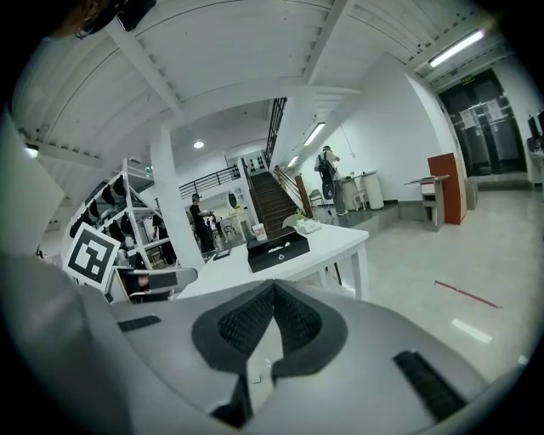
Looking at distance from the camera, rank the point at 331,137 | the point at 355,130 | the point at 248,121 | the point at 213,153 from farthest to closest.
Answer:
the point at 213,153 > the point at 248,121 > the point at 331,137 > the point at 355,130

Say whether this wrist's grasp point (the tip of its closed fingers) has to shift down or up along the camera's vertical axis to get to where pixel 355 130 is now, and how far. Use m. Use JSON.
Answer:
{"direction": "up", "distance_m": 2.080}

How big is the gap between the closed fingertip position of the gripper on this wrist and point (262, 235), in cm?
52.9

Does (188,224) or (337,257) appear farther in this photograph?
(188,224)

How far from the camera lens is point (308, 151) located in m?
4.74

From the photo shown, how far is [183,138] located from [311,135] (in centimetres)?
663.6

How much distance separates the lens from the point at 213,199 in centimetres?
655.4

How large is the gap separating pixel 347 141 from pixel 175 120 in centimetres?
365.5

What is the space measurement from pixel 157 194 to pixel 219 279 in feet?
5.44

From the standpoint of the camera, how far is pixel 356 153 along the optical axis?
2.63 metres

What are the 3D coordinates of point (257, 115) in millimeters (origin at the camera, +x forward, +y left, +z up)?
(6081, 948, 5717)

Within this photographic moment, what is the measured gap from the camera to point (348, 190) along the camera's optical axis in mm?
2827

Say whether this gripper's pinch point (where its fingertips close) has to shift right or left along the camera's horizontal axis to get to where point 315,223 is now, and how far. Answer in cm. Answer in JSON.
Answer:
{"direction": "right", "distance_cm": 24.9}

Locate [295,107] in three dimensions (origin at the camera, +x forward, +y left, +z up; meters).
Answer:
(2.242, -0.441, 2.368)

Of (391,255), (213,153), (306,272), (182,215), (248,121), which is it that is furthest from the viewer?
(213,153)

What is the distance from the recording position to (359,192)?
8.652ft

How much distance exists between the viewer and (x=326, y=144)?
3.58 meters

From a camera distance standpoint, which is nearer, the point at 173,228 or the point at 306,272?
the point at 306,272

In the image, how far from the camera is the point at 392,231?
172.0 centimetres

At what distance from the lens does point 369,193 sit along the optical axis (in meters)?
2.27

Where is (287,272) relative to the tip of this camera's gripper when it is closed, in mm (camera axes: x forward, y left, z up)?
(303, -50, -131)

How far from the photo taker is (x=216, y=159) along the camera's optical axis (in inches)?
272.19

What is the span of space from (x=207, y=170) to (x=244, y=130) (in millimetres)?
3138

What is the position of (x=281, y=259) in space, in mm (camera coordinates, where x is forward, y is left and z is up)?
(469, -26, -159)

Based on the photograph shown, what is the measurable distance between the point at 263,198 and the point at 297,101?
349.2cm

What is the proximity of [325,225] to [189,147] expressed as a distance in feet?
27.77

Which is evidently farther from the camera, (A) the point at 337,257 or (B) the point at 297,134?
(B) the point at 297,134
